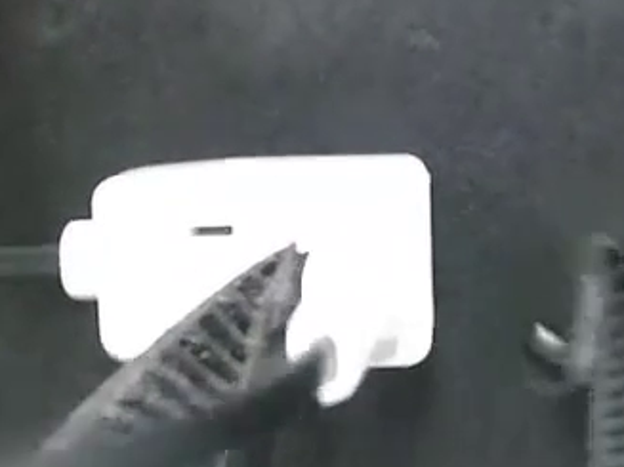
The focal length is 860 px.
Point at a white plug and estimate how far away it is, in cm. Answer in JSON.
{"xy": [168, 233], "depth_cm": 14.0}
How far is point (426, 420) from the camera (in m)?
0.144
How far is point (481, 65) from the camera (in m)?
0.143
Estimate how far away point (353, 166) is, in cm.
13.9
